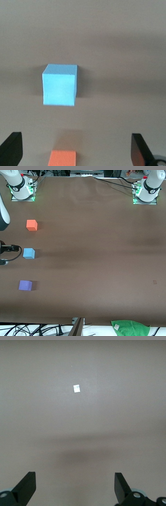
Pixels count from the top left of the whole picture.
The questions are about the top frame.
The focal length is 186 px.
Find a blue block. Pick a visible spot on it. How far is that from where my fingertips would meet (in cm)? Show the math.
Where the fingertips would meet: pixel (78, 137), depth ≈ 16.4 cm
Blue block: pixel (59, 85), depth ≈ 33.6 cm
Forward = object depth − fingertip depth = 33.6 − 16.4 = 17.2 cm
Right of the fingertips ≈ -4.6 cm
Down from the fingertips ≈ -3.2 cm
Total distance = √(forward² + right² + down²) = √(17.2² + (-4.6)² + (-3.2)²) = 18.1 cm
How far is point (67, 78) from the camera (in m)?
0.332
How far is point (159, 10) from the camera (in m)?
0.352
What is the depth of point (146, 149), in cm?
12.3
